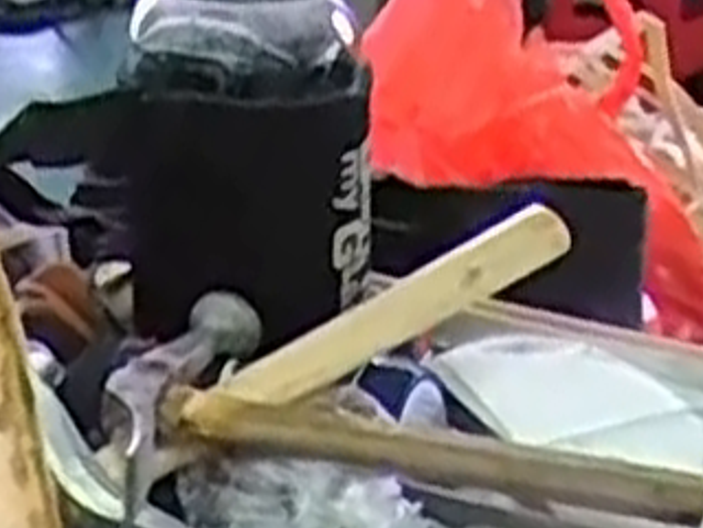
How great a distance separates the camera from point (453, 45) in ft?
3.863

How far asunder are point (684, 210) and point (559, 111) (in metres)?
0.118

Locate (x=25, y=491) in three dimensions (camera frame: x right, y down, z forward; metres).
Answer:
(-0.103, 0.072, 0.500)

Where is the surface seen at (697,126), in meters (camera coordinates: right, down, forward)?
(0.231, -0.092, 1.033)

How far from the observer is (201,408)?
1.878 feet

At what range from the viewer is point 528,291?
2.303 feet

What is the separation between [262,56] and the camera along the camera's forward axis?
0.630m

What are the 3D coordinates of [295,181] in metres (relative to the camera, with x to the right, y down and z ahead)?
(-0.022, -0.033, 0.635)

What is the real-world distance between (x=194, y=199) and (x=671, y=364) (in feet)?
0.691

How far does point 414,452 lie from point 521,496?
0.140ft

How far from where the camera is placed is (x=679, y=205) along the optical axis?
3.428 ft

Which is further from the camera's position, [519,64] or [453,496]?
[519,64]

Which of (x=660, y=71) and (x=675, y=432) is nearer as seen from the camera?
(x=675, y=432)

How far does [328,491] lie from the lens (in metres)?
0.563

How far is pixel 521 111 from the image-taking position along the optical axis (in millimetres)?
1027

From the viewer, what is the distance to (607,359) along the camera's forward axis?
2.158 ft

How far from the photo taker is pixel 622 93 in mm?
1063

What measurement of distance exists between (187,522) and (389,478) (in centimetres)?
7.7

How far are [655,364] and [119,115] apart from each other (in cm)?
24.3

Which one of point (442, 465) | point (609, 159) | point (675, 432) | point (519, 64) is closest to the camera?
point (442, 465)

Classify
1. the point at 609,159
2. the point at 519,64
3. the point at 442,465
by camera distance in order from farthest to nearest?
the point at 519,64, the point at 609,159, the point at 442,465

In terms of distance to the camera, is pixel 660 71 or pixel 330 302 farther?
pixel 660 71

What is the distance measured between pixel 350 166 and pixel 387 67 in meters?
0.597
